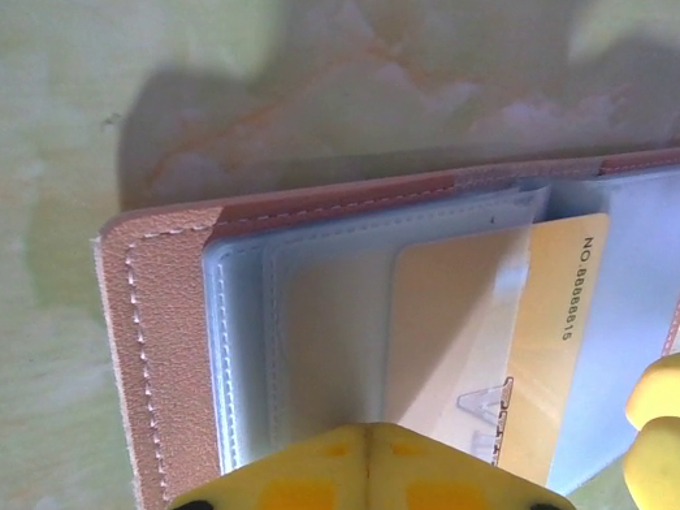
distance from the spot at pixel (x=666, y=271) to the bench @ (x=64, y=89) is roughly 15 cm
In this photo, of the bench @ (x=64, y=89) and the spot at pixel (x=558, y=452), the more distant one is the spot at pixel (x=558, y=452).
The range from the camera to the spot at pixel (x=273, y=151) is 8 cm.
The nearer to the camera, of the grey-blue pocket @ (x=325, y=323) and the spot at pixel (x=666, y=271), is the grey-blue pocket @ (x=325, y=323).
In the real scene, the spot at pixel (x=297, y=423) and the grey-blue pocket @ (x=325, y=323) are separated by 2 cm, point to point.
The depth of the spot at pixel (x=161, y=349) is 7 cm.
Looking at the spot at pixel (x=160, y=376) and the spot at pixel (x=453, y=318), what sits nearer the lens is the spot at pixel (x=160, y=376).
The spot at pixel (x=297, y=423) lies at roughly 9 cm from the camera.
